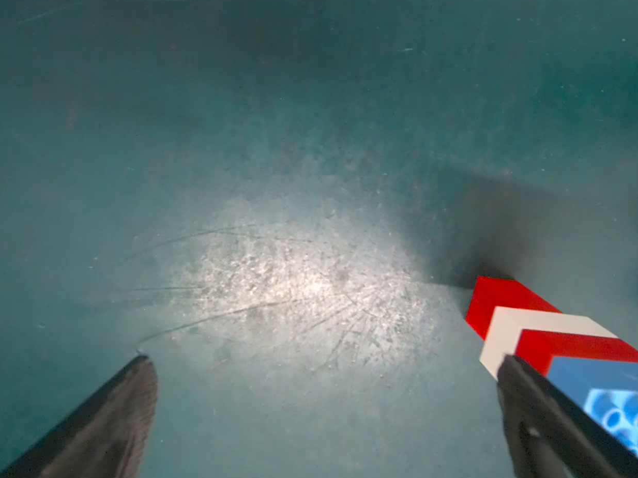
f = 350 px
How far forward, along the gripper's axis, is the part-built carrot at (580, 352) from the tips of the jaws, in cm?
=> 4.8 centimetres
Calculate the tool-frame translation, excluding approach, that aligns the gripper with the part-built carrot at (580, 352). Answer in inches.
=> 4.6 inches to the right, 1.9 inches down
